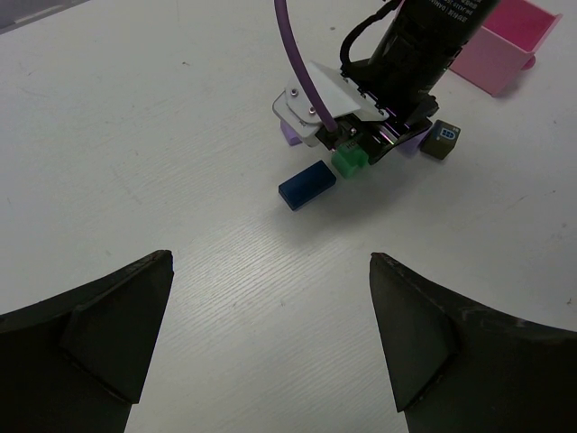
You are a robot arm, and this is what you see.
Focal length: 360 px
If the robot picked up the blue block at pixel [306, 184], would it need to carry it left or right to reach the pink tray at pixel [505, 44]?
right
Which way does the blue block at pixel [306, 184] have to go in the picture to reach the pink tray at pixel [505, 44]? Up or down?
up
